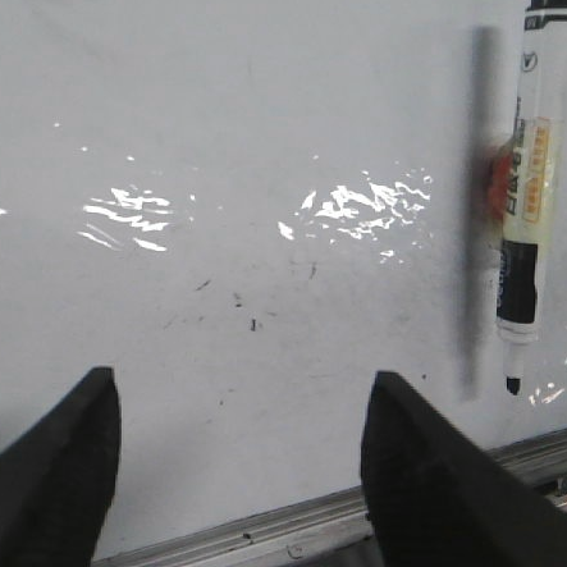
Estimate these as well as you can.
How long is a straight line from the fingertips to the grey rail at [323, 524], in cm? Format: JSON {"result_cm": 12.5}
